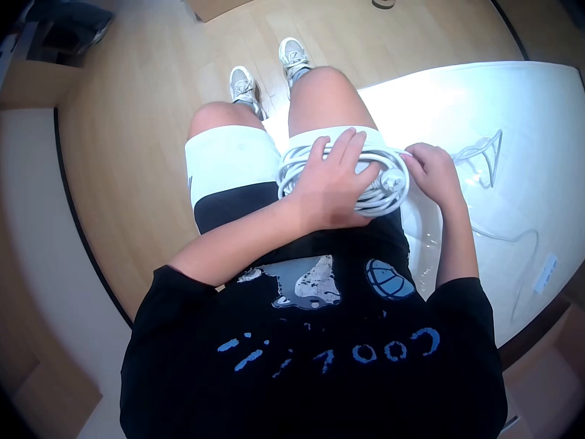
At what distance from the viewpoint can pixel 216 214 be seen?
41.7 cm

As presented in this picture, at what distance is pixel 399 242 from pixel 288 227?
0.706 feet

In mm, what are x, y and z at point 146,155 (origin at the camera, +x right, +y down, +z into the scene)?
(-777, -334, 970)

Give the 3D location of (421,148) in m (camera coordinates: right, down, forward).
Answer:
(0.205, -0.112, 0.304)

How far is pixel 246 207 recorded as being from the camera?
0.420m

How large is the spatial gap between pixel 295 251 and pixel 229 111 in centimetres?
27.8

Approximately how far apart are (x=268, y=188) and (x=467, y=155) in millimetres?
393

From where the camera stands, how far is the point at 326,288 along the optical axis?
0.298m

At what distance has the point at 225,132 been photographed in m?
0.354

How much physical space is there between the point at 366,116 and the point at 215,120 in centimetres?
26.9

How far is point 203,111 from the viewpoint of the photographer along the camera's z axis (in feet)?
1.198

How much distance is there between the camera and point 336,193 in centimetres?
29.8

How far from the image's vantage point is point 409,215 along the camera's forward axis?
0.482 meters

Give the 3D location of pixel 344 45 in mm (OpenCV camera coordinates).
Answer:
(230, -789, 775)

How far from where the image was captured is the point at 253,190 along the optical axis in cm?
39.8

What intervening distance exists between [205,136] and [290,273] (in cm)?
27.0

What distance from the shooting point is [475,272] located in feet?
0.946

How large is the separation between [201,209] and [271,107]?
0.672 m
